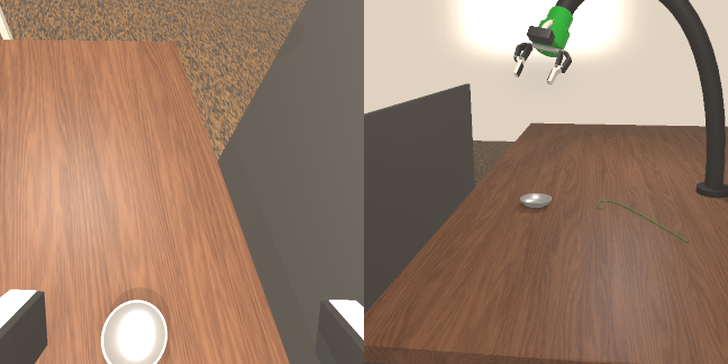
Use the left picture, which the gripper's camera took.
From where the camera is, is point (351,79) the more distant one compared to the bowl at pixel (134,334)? yep
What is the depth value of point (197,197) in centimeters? 45.2 cm
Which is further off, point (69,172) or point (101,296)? point (69,172)
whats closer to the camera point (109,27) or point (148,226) point (148,226)
